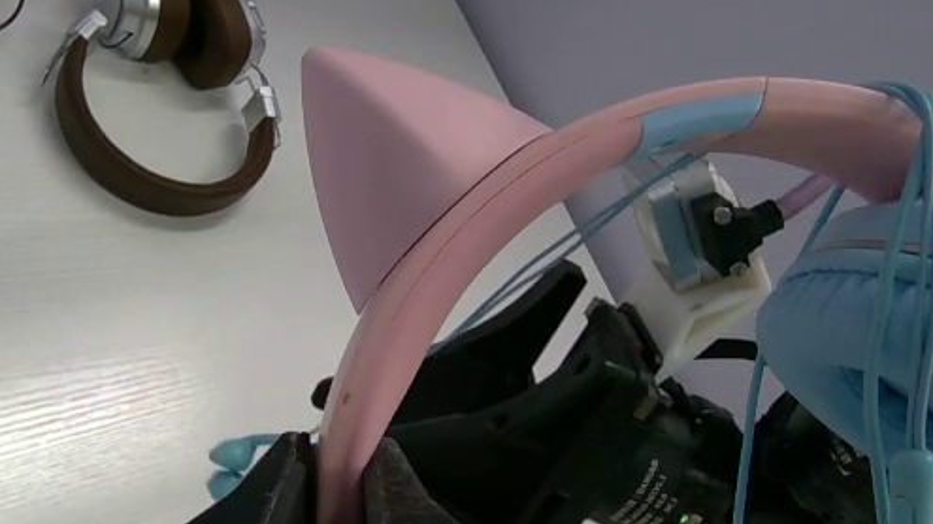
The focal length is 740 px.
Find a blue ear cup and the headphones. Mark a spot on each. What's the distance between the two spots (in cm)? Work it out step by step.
Blue ear cup: at (811, 325), depth ≈ 14.0 cm
Headphones: at (163, 10), depth ≈ 49.3 cm
Difference across the image ≈ 32.2 cm
Depth difference = 49.3 - 14.0 = 35.3 cm
Straight-line distance = √(difference across the image² + depth difference²) = √(32.2² + 35.3²) = 47.8 cm
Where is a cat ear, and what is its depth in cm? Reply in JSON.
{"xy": [402, 140], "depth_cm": 13.2}
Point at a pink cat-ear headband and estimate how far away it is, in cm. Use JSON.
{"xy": [430, 170], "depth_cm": 12.9}
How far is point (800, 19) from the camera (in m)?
0.635
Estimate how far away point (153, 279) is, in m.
0.467
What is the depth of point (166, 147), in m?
0.517
